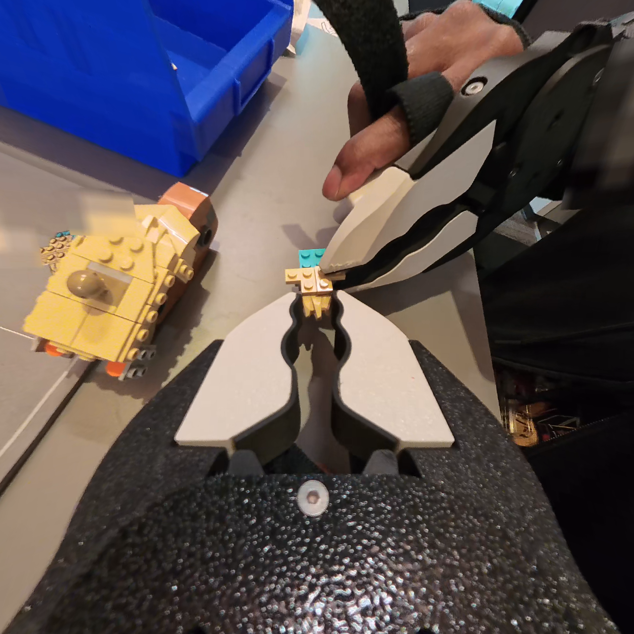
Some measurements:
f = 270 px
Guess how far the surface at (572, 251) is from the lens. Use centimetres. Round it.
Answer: 22
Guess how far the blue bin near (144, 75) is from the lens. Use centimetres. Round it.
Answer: 13
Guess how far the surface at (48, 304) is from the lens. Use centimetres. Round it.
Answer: 10
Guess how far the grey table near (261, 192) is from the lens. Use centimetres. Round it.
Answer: 21
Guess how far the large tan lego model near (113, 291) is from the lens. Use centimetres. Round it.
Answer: 10
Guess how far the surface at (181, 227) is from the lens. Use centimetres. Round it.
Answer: 12
